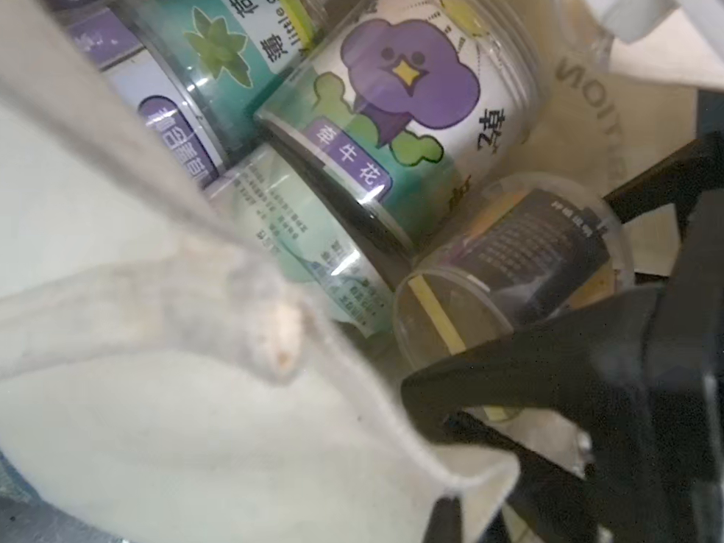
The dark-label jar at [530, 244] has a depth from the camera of 14cm.
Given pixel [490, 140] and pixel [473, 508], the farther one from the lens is pixel [490, 140].
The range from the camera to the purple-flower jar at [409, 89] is 17cm.
